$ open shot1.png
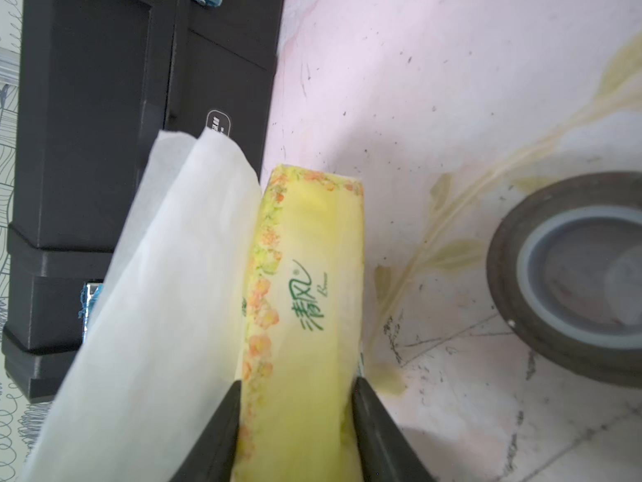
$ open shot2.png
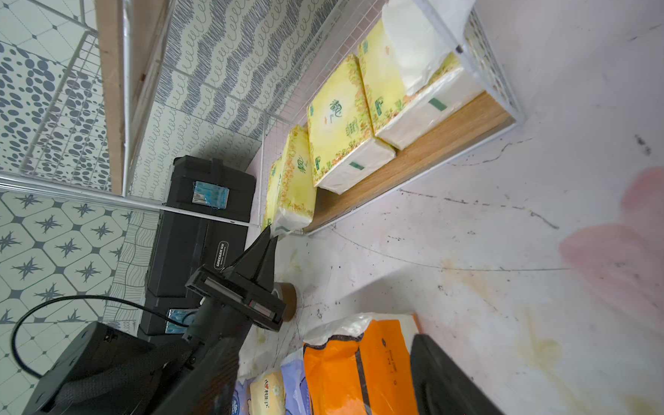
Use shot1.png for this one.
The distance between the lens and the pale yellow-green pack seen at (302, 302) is 8.7 centimeters.
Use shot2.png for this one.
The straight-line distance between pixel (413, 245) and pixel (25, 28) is 70.7 centimeters.
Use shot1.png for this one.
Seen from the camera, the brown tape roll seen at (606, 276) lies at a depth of 10.5 centimeters.
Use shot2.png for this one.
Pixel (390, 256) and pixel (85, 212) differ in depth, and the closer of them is pixel (390, 256).
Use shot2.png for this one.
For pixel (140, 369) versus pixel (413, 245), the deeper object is pixel (413, 245).
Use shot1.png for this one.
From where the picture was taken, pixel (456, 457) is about 13.8 centimeters away.
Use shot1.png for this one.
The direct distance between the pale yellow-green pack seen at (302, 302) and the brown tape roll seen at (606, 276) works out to 10.5 centimeters.
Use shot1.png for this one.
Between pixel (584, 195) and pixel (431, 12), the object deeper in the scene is pixel (431, 12).
